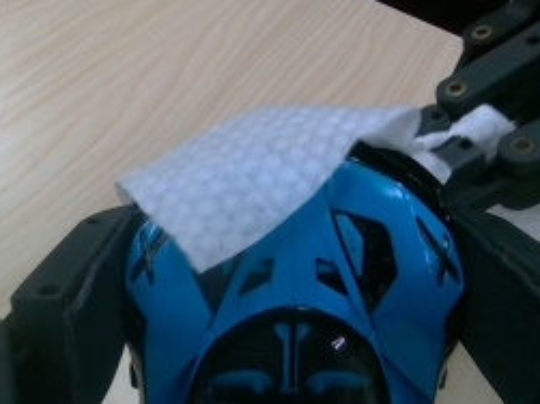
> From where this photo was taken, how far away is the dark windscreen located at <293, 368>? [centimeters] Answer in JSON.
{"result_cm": 7.7}
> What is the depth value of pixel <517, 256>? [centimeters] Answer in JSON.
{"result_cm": 7.6}
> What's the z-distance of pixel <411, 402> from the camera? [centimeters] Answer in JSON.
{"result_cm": 8.2}
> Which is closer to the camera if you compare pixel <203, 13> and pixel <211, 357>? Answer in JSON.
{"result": "pixel <211, 357>"}
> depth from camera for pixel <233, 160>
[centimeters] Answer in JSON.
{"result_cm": 8.4}
